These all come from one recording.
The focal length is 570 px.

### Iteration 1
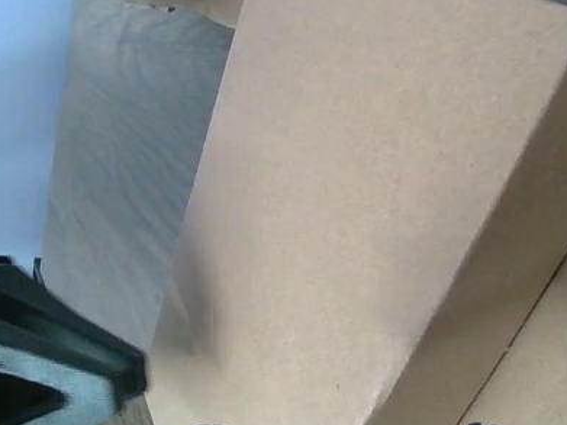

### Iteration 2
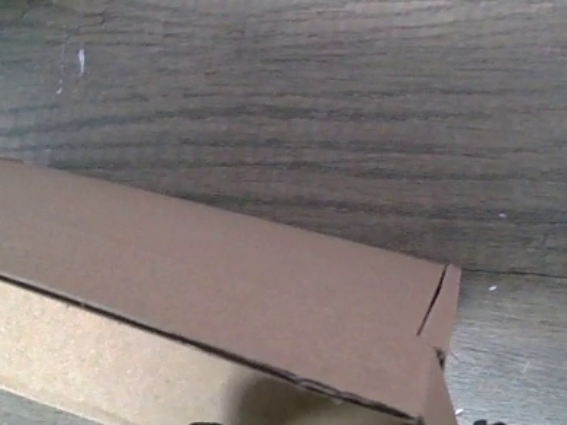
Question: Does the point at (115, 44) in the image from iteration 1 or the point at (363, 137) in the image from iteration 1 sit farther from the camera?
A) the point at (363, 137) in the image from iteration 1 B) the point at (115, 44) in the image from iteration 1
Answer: B) the point at (115, 44) in the image from iteration 1

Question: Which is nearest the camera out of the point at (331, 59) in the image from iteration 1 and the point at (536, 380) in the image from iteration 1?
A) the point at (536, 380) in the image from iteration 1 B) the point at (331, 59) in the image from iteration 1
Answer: A) the point at (536, 380) in the image from iteration 1

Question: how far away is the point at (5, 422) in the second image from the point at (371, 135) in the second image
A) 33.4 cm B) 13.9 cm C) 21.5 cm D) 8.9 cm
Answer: C) 21.5 cm

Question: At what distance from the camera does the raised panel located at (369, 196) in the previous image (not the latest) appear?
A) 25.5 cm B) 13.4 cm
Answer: B) 13.4 cm

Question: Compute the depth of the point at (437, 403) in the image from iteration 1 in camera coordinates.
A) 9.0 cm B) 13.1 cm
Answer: B) 13.1 cm

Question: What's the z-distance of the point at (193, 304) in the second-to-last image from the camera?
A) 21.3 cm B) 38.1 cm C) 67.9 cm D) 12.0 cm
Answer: A) 21.3 cm

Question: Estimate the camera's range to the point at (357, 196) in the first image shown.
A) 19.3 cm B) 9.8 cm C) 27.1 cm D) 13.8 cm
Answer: D) 13.8 cm

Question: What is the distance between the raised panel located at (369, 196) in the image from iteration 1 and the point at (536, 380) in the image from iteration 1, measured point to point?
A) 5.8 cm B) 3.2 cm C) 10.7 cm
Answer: A) 5.8 cm

